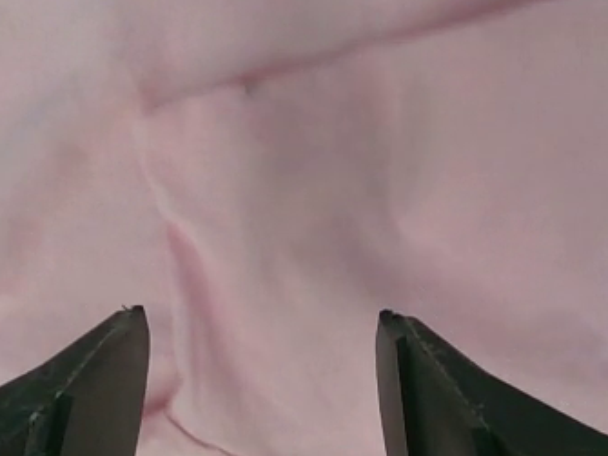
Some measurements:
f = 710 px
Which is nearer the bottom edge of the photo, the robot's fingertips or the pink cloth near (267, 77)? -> the robot's fingertips
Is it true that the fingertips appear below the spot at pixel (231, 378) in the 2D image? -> no
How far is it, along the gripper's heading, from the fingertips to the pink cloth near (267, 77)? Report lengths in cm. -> 10.3
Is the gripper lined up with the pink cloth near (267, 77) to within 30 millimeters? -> yes
